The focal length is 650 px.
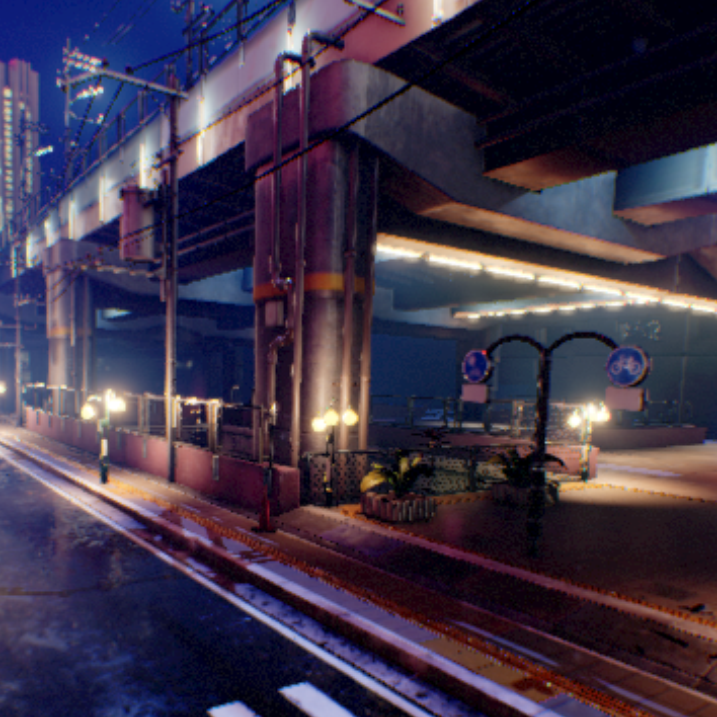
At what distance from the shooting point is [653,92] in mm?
13450

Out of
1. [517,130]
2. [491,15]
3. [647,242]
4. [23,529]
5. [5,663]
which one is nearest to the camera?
[5,663]

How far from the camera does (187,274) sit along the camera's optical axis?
105 ft

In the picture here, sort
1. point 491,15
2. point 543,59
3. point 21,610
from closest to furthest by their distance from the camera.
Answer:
point 21,610, point 491,15, point 543,59

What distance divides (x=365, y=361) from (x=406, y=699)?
9325 millimetres

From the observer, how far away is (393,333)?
46056 mm

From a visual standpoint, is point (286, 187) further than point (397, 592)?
Yes

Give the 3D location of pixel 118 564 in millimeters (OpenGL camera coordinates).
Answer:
(-3834, -3282, -9680)

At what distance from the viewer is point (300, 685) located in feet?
19.5

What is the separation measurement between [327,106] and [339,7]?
9.03ft

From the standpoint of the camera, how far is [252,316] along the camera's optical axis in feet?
128

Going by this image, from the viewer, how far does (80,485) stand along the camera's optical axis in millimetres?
16160

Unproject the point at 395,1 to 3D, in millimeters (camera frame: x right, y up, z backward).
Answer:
(645, 6886, -14043)

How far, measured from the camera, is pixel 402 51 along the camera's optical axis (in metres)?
13.9

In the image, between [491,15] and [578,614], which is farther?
[491,15]

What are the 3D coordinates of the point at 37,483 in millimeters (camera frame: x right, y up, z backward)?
(-8833, -3437, -16816)

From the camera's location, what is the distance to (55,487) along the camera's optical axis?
1632cm

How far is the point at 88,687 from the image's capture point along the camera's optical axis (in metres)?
5.61

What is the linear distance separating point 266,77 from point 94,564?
13.4 m

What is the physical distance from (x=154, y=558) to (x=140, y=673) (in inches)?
170

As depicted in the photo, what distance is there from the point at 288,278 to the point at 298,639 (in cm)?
962

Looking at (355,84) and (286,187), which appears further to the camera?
(286,187)

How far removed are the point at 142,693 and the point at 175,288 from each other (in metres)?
12.1
